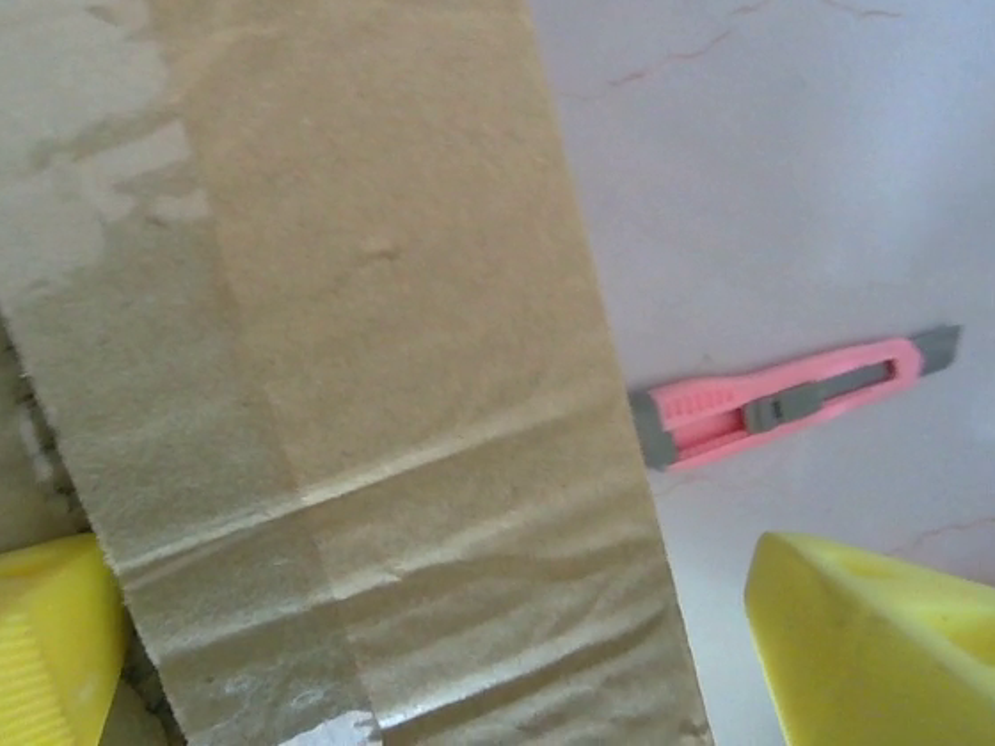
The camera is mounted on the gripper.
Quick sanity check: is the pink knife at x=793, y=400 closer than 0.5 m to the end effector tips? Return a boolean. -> true
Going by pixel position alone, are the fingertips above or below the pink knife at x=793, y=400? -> below
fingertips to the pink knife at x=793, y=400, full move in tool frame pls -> right: 0.148 m; down: 0.089 m; forward: 0.178 m
